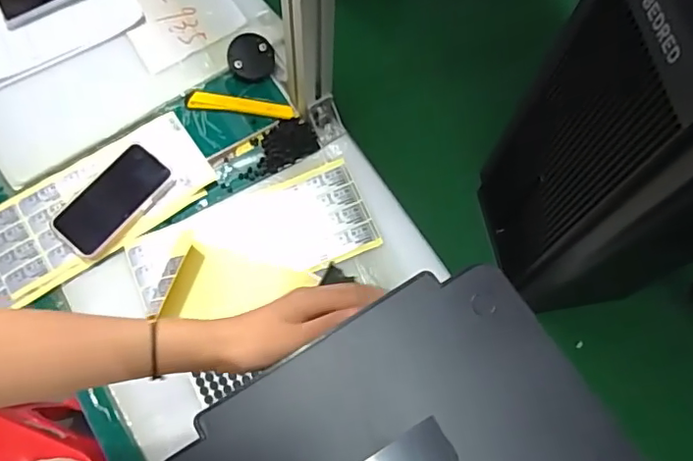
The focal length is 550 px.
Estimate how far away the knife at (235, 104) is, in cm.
70.0
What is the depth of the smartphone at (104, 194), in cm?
66.6
